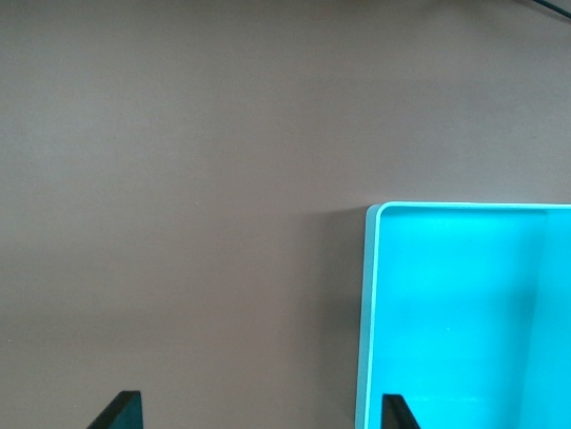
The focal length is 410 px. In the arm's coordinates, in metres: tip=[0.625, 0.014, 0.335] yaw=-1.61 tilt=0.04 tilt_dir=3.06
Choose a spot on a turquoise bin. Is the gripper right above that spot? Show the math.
Turquoise bin: pixel (485, 295)
Spot straight below the gripper: (281, 259)
Gap right in the picture: about 0.253 m
Gap up in the picture: about -0.049 m
Picture right, in the arm's axes = (cos(yaw), sin(yaw)) = (cos(-1.61), sin(-1.61)) = (-0.039, -0.999)
Picture up, in the arm's axes = (-sin(yaw), cos(yaw)) = (0.999, -0.039)
Move = gap right * picture right + gap up * picture up = 0.253 * (-0.039, -0.999) + (-0.049) * (0.999, -0.039) = (-0.059, -0.251) m
New position = tip + move = (0.625, 0.014) + (-0.059, -0.251) = (0.566, -0.237) m
Length of the move = sqrt((-0.059)^2 + (-0.251)^2) = 0.258 m
Lined up (within 0.02 m)? 0.258 >= 0.02, so no
